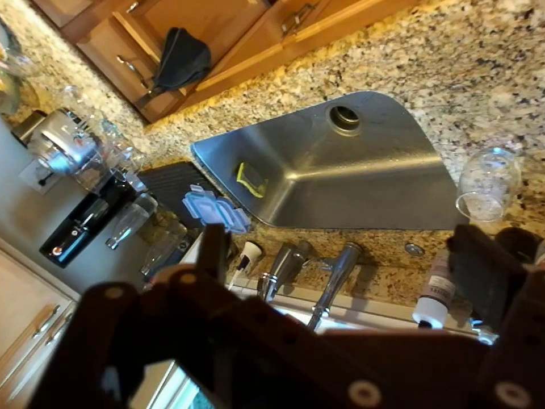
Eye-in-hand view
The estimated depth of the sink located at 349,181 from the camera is 126.8 cm.
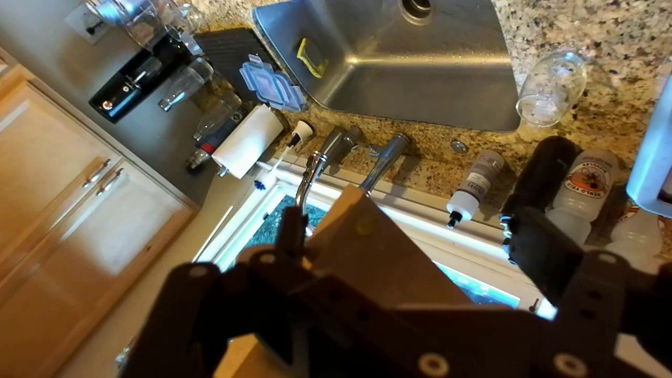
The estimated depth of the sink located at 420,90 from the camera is 110.1 cm.
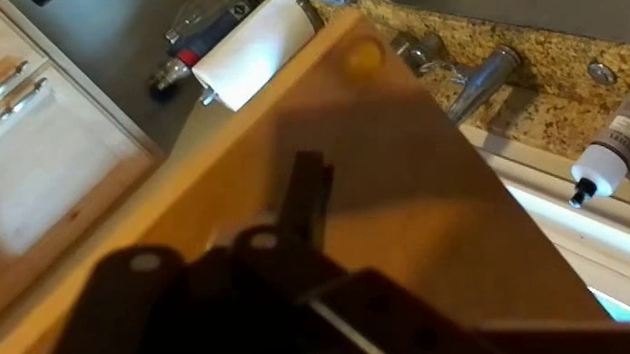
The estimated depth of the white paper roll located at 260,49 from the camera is 157.3 cm.
